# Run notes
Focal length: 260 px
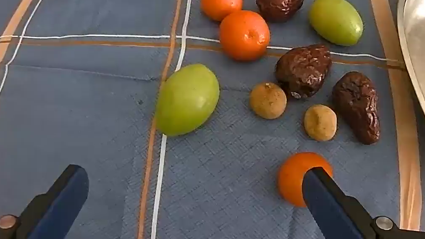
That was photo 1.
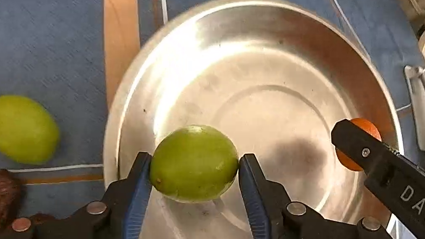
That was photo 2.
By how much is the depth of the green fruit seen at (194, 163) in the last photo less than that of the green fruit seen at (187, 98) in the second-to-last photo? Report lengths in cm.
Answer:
6.1 centimetres
